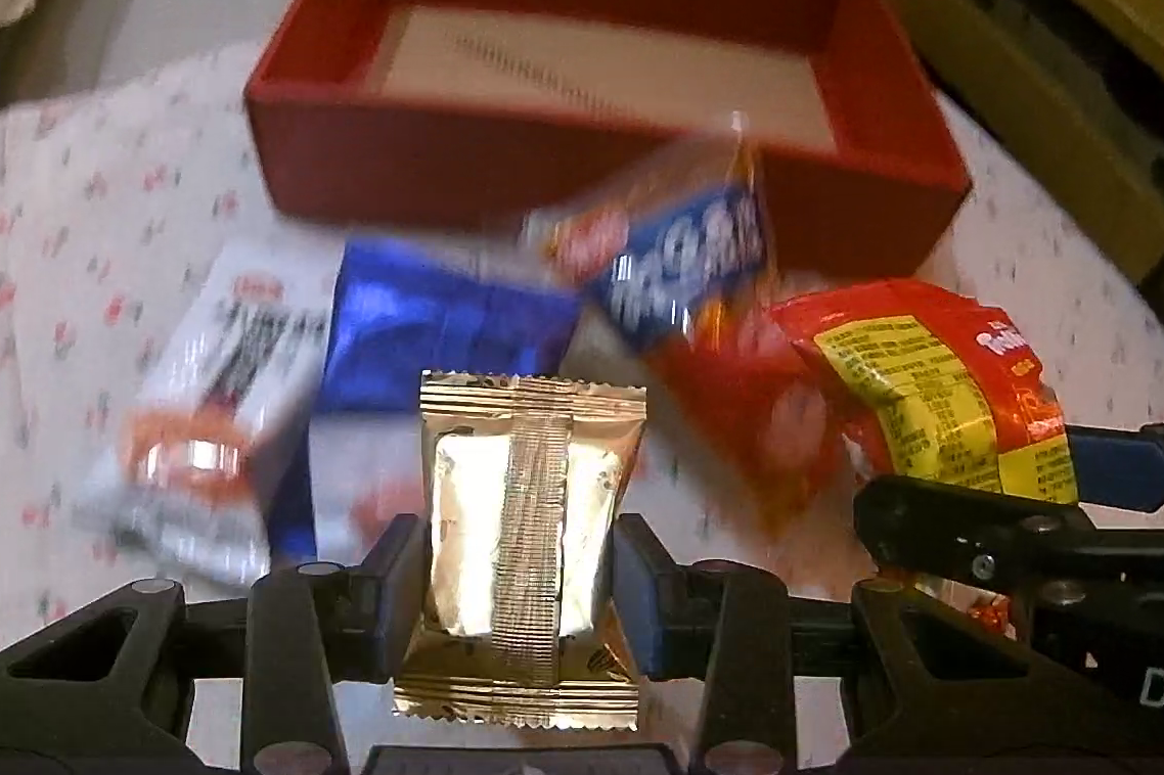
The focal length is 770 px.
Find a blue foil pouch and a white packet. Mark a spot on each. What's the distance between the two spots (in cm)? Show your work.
Blue foil pouch: pixel (423, 325), depth ~ 23.6 cm
White packet: pixel (209, 407), depth ~ 22.8 cm
Difference in the image plane ~ 7.3 cm
Depth difference = 23.6 - 22.8 = 0.8 cm
Straight-line distance = sqrt(difference in the image plane**2 + depth difference**2) = sqrt(7.3**2 + 0.8**2) = 7.3 cm
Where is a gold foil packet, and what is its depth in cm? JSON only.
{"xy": [531, 489], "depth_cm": 15.3}
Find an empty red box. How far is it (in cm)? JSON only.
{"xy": [597, 80], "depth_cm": 37.7}
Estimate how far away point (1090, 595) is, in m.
0.080
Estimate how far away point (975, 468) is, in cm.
14.4
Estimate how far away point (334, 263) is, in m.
0.292
